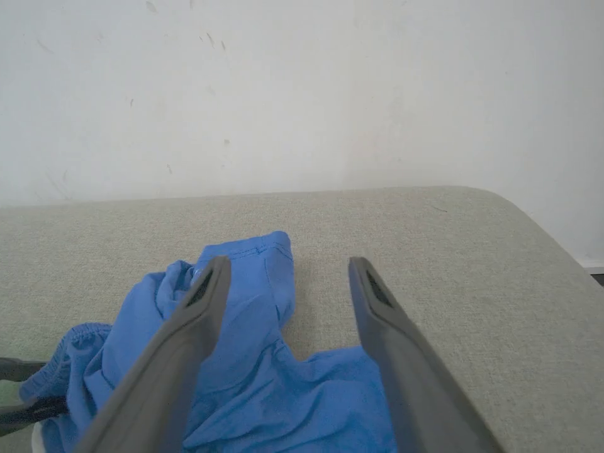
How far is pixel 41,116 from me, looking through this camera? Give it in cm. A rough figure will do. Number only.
56
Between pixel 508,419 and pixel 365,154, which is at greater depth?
pixel 365,154
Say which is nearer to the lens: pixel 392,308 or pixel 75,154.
pixel 392,308
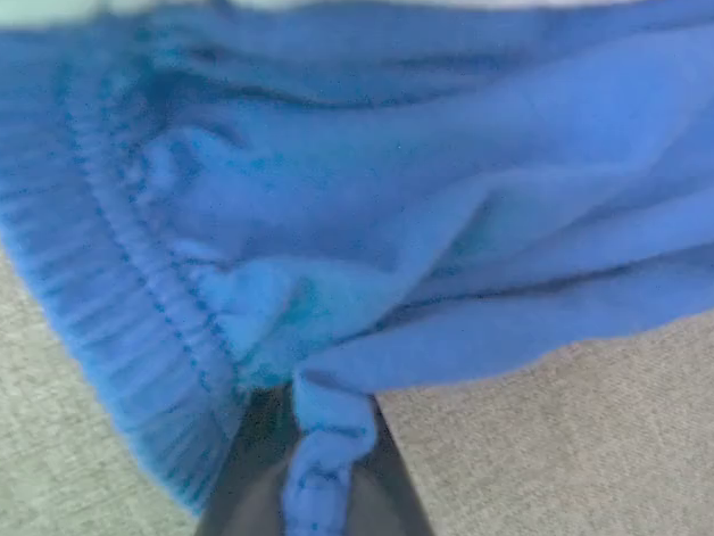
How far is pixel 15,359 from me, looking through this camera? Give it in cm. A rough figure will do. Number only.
10
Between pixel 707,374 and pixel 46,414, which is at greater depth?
pixel 707,374
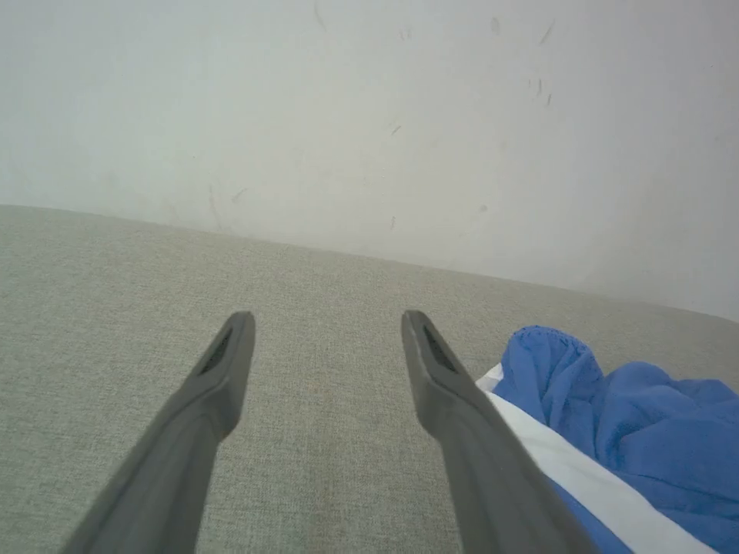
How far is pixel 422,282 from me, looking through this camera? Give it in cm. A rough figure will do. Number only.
40
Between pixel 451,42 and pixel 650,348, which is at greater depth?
pixel 451,42
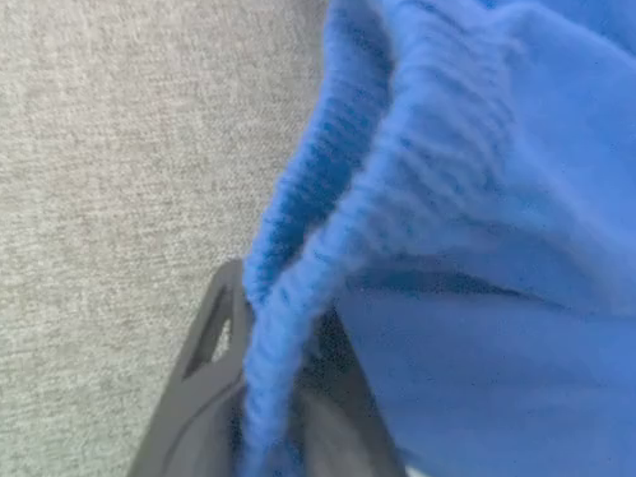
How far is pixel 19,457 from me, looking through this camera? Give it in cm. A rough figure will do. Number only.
12
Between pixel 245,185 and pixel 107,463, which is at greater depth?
pixel 245,185
